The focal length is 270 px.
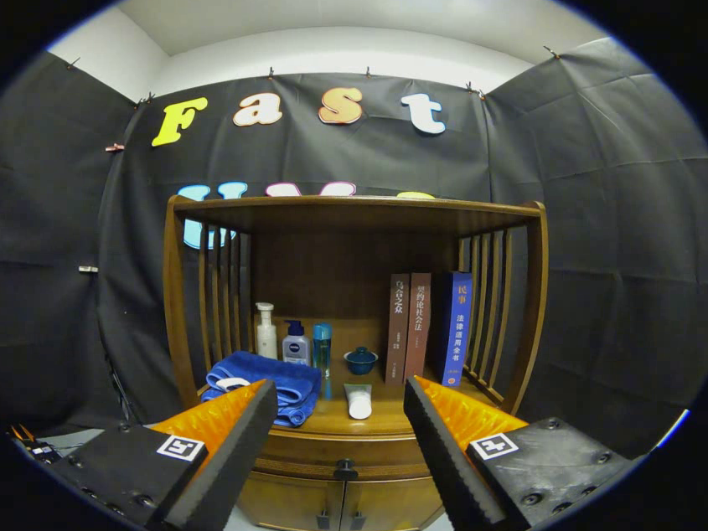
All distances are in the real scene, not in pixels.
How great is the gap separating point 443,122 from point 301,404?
1.406 meters

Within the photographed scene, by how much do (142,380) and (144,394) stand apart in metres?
0.099

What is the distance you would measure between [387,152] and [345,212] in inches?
33.46

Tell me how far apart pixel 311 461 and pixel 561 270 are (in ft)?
3.329

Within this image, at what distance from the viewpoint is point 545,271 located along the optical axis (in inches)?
13.02

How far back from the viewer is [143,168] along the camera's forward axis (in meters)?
0.975

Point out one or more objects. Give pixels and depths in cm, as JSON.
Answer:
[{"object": "wooden cabinet", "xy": [180, 311], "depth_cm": 34.5}, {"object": "bench", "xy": [385, 418], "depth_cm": 37.8}, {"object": "blue towel", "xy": [287, 373], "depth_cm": 43.9}]

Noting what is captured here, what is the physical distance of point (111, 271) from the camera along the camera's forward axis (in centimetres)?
89.1

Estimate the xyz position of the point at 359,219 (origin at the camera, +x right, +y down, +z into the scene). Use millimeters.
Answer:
(9, -91, 464)

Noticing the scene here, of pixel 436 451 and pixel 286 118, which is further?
pixel 286 118

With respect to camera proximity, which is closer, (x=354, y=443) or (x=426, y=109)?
(x=354, y=443)

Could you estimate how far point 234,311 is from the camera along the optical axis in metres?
0.582

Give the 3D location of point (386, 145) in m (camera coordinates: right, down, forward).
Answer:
(0.148, -0.603, 1.092)

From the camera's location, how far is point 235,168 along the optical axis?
1051 millimetres

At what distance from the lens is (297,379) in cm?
41.9

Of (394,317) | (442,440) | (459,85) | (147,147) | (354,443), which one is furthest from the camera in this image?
(459,85)

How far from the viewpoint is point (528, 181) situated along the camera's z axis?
3.202 feet

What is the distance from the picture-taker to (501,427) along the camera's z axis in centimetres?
7.6
